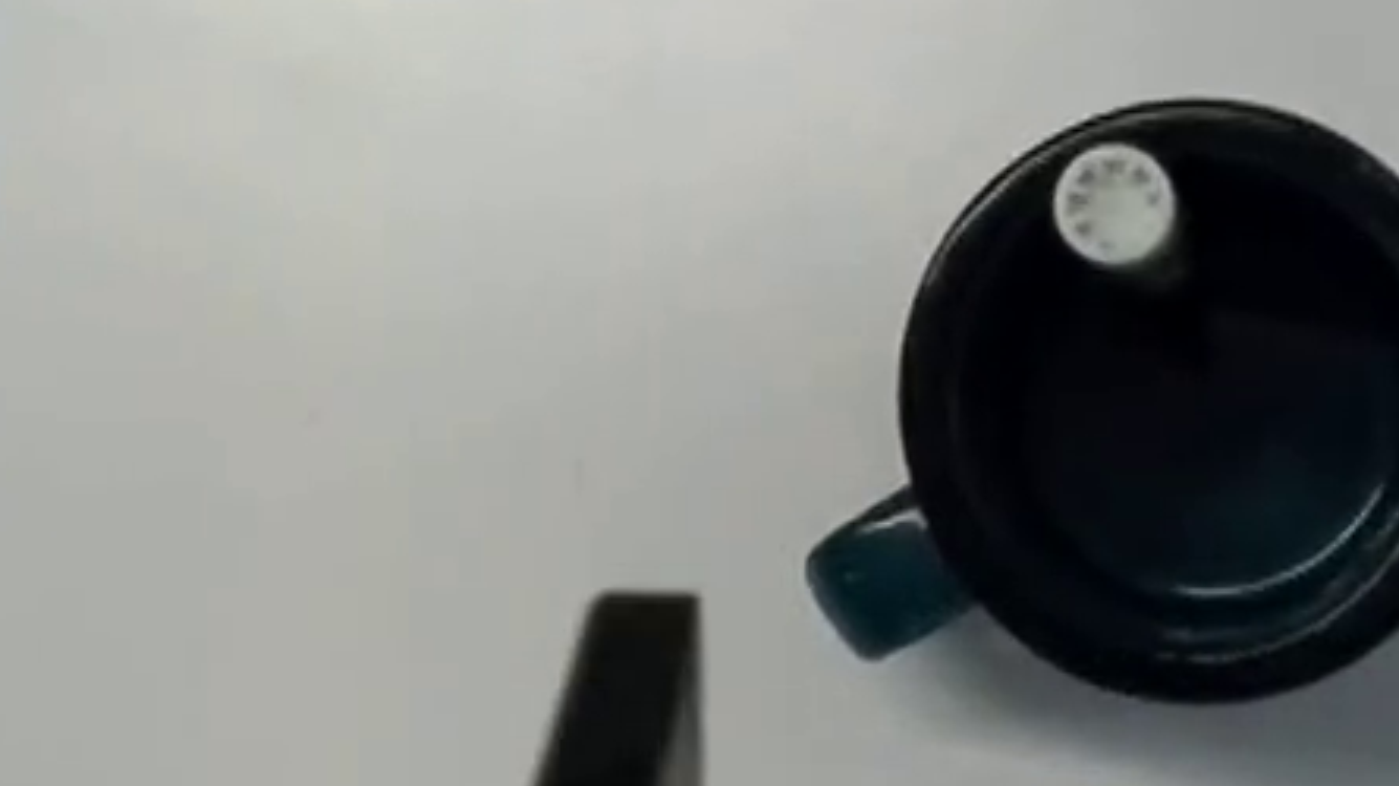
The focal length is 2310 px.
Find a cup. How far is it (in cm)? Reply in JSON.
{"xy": [1202, 400], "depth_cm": 47.3}
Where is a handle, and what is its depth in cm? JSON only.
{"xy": [881, 589], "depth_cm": 41.8}
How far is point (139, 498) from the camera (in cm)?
52.3
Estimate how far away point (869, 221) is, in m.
0.495
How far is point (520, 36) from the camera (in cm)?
51.0
